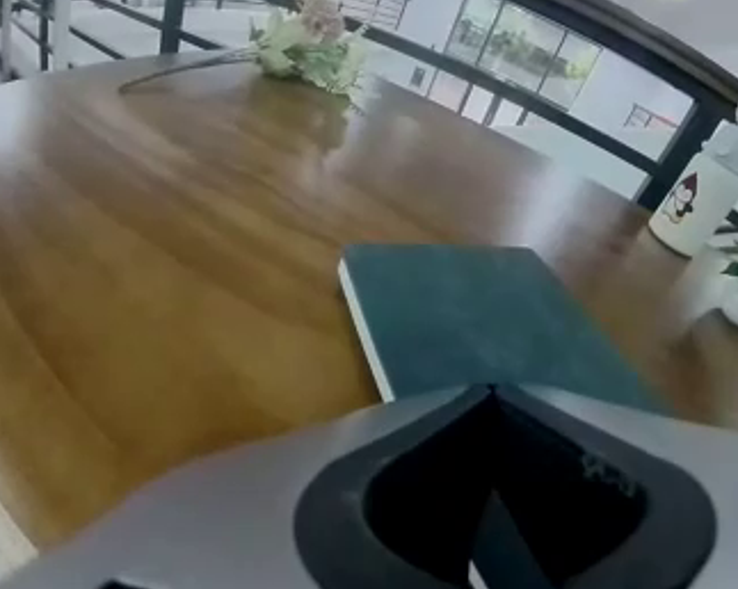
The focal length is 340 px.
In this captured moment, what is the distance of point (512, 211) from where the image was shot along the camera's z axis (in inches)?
11.48

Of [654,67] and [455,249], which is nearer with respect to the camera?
[455,249]

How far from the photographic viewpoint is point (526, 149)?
44.5 cm

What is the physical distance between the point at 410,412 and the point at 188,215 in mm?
167

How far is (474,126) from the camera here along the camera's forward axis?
0.455m

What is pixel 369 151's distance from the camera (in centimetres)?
30.7

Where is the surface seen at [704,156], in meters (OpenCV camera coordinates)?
(0.401, -0.158, 0.265)

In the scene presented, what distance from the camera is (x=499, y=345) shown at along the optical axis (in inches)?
6.02

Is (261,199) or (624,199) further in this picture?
(624,199)

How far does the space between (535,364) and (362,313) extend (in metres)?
0.081

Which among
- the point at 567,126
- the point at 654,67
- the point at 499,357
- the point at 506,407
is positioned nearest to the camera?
the point at 506,407

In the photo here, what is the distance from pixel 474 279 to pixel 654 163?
1.989 ft

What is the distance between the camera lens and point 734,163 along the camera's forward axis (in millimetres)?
232

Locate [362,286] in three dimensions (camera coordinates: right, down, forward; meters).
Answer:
(-0.003, -0.004, 0.162)

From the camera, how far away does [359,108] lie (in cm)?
38.3

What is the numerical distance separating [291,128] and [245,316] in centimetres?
20.9

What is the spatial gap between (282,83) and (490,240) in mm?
318

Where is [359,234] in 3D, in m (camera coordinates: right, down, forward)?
(-0.006, -0.038, 0.221)

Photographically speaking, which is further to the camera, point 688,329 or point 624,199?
point 624,199

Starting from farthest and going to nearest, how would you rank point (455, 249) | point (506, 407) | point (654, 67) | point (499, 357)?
1. point (654, 67)
2. point (455, 249)
3. point (499, 357)
4. point (506, 407)

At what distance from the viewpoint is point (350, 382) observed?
0.495ft

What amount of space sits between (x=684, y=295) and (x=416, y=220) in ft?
0.922

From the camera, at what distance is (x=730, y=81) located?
0.972ft
